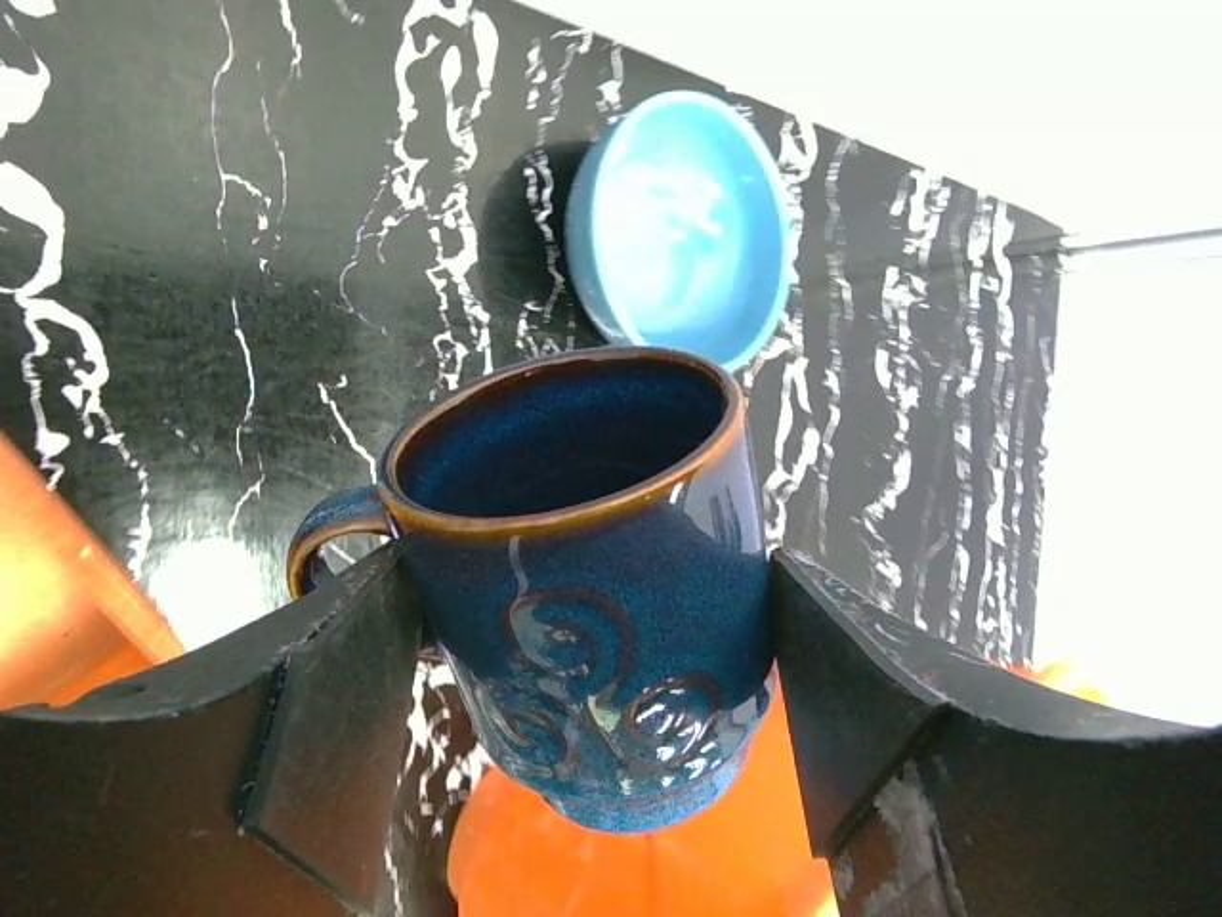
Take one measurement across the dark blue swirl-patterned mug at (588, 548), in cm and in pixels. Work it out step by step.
Real size: about 8.3 cm
Opposite edges: (426, 413), (768, 698)
Size in the image = sqrt((768 - 426)^2 + (698 - 413)^2) = 445 px
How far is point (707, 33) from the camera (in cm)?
32.7
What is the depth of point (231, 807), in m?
0.07
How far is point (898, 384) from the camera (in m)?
0.50
